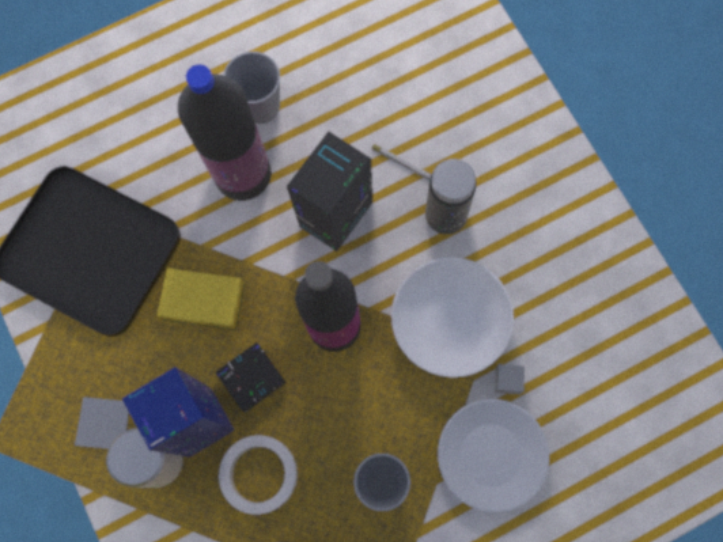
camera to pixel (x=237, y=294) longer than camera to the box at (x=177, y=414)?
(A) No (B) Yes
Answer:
(B)
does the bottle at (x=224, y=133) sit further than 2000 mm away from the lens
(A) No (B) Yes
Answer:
(A)
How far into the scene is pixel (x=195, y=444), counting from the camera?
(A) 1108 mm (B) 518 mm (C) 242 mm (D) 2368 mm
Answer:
(A)
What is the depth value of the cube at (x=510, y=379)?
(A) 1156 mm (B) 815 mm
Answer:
(A)
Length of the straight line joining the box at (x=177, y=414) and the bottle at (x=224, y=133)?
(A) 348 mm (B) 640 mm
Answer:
(A)
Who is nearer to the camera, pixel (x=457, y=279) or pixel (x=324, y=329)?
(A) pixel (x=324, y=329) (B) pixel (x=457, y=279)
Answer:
(A)
